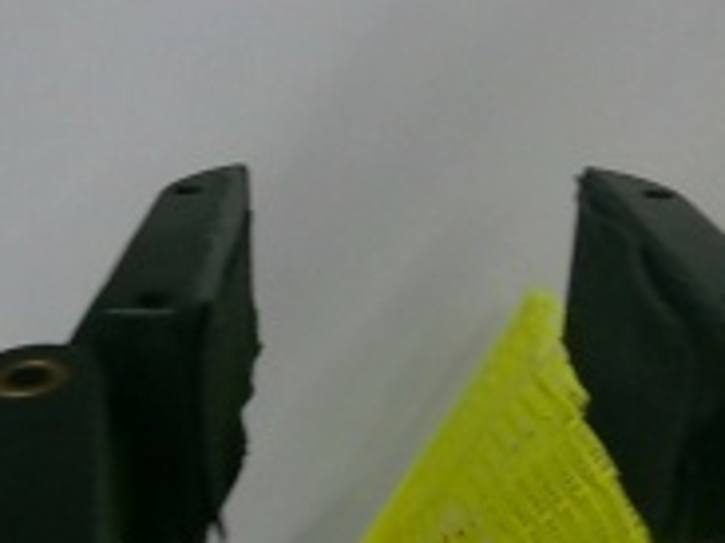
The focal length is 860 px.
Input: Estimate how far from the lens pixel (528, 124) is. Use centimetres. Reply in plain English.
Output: The camera sees pixel (528, 124) at a depth of 17.2 centimeters.
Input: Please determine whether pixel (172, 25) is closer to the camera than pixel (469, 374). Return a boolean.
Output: false
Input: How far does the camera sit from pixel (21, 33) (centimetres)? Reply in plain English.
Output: In this image, the depth of pixel (21, 33) is roughly 20.4 centimeters.
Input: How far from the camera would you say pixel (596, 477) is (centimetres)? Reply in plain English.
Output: Seen from the camera, pixel (596, 477) lies at a depth of 13.9 centimeters.
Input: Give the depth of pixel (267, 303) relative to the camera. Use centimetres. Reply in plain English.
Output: The depth at pixel (267, 303) is 17.5 centimeters.
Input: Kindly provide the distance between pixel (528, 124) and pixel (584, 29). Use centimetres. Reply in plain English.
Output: The distance from pixel (528, 124) to pixel (584, 29) is 2.3 centimeters.
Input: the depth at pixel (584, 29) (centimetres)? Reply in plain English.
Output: Pixel (584, 29) has a depth from the camera of 17.4 centimeters.
